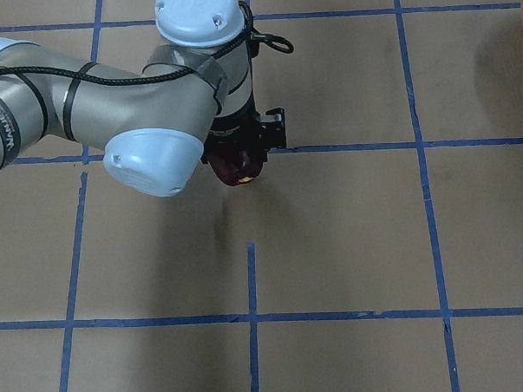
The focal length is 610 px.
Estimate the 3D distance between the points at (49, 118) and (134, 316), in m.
0.364
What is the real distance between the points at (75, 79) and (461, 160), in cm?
57.8
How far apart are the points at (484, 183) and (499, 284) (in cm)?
14.2
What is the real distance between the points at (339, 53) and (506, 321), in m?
0.450
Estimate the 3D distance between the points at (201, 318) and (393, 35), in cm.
52.3
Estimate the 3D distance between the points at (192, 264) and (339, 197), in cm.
22.3
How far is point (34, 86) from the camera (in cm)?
50.6
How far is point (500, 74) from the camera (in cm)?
91.1
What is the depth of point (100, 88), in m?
0.517
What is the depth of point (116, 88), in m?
0.516
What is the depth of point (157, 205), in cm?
86.0
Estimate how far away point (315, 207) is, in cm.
84.1
